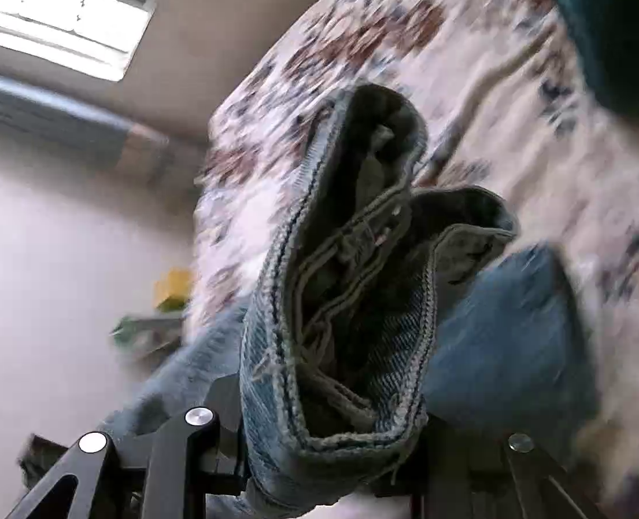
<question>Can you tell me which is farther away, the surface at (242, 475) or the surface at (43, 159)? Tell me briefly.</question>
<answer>It would be the surface at (43, 159).</answer>
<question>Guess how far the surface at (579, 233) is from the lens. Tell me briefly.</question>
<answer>About 0.28 m.</answer>
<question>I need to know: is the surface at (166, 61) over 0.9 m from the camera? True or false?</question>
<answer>True.</answer>
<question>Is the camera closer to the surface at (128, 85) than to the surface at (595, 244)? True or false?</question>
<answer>False.</answer>
